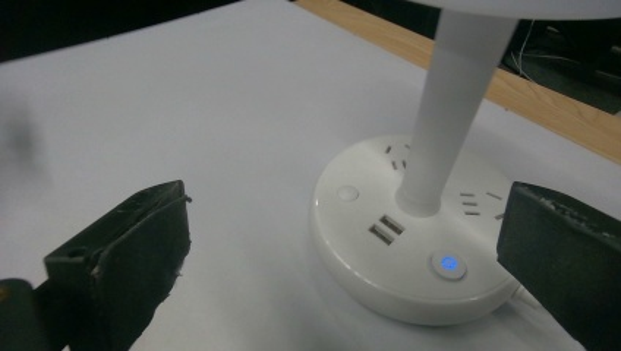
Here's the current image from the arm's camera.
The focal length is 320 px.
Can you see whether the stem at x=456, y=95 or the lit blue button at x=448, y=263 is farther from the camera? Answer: lit blue button
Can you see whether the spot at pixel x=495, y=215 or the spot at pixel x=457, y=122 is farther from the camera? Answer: spot at pixel x=495, y=215
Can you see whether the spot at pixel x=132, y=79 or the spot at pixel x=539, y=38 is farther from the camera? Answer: spot at pixel x=539, y=38
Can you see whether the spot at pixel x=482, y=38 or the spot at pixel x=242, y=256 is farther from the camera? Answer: spot at pixel x=242, y=256
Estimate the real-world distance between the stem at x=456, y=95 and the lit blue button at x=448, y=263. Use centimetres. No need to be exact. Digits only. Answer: 8
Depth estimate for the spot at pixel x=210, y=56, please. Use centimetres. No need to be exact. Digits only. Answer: 36
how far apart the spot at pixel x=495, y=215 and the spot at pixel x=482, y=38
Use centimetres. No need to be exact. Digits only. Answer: 10
